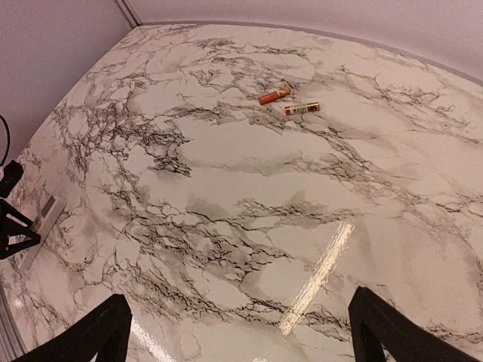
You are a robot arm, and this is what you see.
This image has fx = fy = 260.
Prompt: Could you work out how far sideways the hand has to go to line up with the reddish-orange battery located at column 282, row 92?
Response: 6.0 centimeters right

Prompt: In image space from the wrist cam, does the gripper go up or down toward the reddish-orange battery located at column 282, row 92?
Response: up

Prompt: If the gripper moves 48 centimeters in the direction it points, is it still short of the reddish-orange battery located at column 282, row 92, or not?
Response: no

